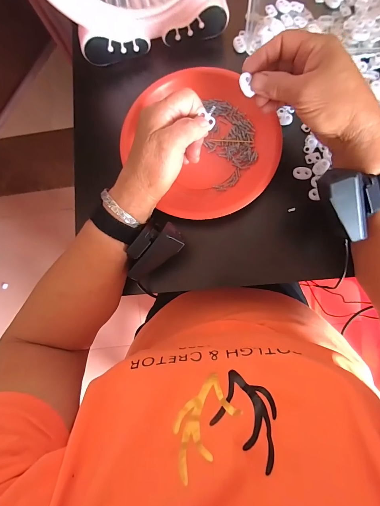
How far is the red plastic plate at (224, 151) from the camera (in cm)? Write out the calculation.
Edges: (119, 143), (282, 143)
Physical span ≈ 20.9 cm
Span in the image = 282 − 119 = 163 px
Focal length ≈ 260 px
Distance from the camera = focal length × physical span / span in the image = 260 × 20.9 / 163 = 33.3 cm
